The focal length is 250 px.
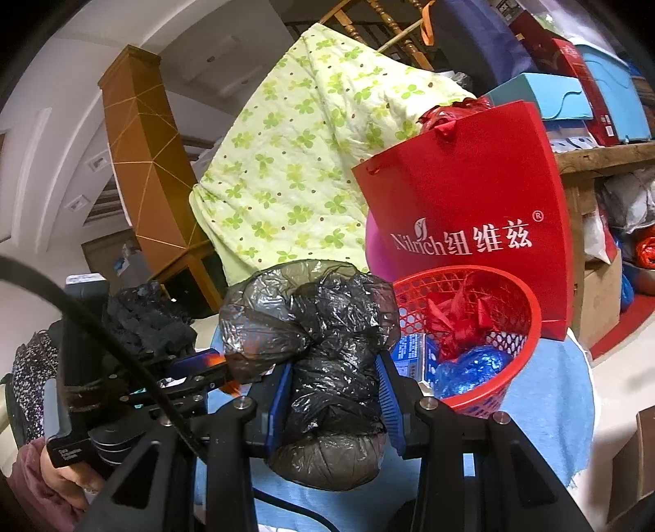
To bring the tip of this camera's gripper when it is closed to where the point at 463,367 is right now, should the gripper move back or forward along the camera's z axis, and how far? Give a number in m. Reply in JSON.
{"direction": "forward", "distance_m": 0.105}

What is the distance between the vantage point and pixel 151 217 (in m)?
1.122

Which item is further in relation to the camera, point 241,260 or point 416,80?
point 241,260

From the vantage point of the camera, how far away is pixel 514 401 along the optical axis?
230 mm

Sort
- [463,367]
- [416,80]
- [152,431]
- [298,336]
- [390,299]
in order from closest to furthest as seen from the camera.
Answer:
[152,431] < [298,336] < [390,299] < [463,367] < [416,80]

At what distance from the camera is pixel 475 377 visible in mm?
212

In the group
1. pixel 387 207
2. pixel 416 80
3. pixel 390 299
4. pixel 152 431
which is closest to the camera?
pixel 152 431

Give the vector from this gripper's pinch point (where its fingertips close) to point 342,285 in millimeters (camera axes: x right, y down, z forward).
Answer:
(4, -37, 2)

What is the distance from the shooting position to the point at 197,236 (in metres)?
1.262

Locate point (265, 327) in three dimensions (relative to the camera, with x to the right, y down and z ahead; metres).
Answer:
(-0.032, 0.019, 0.114)

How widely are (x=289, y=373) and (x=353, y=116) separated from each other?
0.942 m

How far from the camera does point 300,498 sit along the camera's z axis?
235 mm

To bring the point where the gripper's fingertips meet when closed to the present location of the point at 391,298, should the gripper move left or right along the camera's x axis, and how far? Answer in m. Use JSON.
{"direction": "right", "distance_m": 0.032}

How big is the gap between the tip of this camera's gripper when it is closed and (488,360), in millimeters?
191

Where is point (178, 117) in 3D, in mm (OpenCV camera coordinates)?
(-2016, -2218, 2237)

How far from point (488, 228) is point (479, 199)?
39 millimetres

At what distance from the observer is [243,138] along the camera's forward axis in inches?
44.90

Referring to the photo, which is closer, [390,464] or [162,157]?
[390,464]

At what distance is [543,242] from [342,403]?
0.294 metres

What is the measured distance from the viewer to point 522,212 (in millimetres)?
220

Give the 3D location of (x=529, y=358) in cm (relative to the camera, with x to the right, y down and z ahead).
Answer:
(15.5, 5.6, 14.6)

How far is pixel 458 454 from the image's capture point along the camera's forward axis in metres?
0.050

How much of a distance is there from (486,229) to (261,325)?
28.6 cm

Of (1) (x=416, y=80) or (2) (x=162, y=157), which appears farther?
(2) (x=162, y=157)

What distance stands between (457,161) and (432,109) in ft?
1.131

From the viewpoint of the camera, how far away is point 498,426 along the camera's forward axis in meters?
0.059

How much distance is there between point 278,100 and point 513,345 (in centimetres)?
142.3
